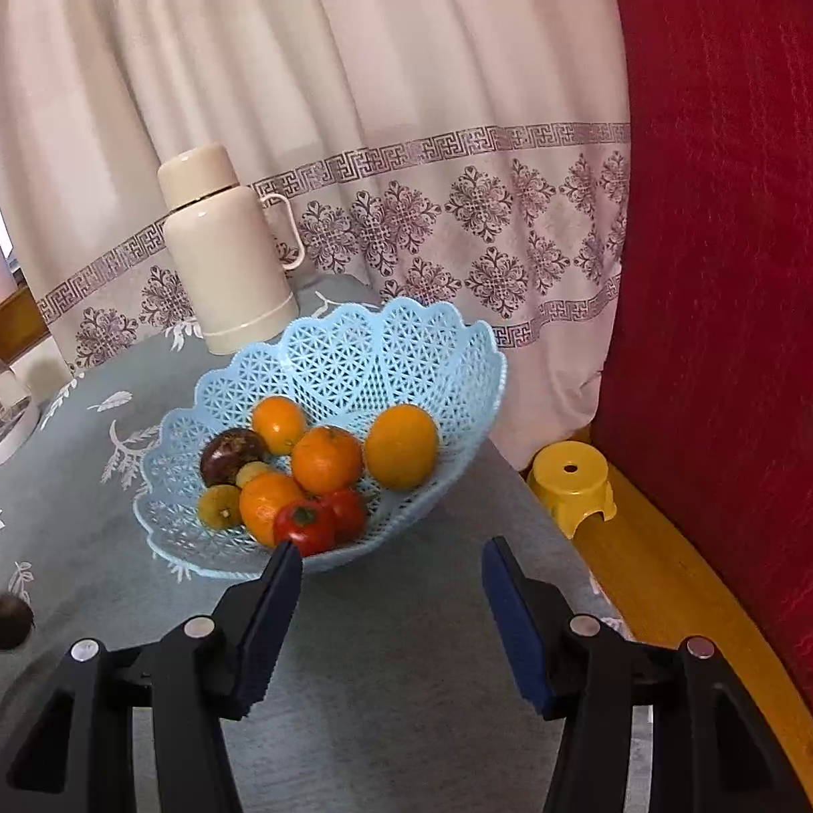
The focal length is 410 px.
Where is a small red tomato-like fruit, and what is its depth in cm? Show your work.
Location: (308, 523)
Opposite edges: (273, 530), (335, 526)
Size in the image = √((335 - 273)² + (530 - 526)²) = 62 px
Actual size ≈ 2.6 cm
Depth = focal length · actual size / size in the image = 410 · 2.6 / 62 = 17.2 cm
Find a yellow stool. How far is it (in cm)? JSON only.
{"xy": [568, 475], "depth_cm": 94.1}
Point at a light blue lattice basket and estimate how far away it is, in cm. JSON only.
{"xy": [353, 363], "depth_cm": 29.3}
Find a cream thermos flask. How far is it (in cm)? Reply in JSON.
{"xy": [219, 239], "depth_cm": 37.5}
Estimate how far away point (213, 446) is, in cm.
22.0
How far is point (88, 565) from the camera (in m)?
0.229
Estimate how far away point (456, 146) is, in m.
0.583
